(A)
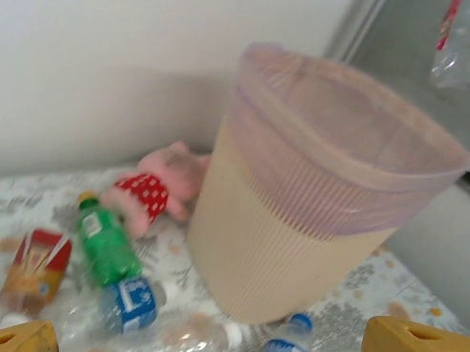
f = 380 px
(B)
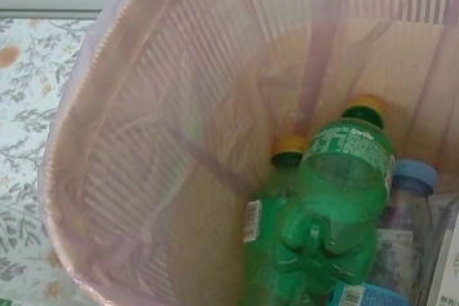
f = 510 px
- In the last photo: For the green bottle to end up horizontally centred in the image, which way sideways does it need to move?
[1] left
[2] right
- 1
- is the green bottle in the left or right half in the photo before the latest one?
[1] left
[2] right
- 1
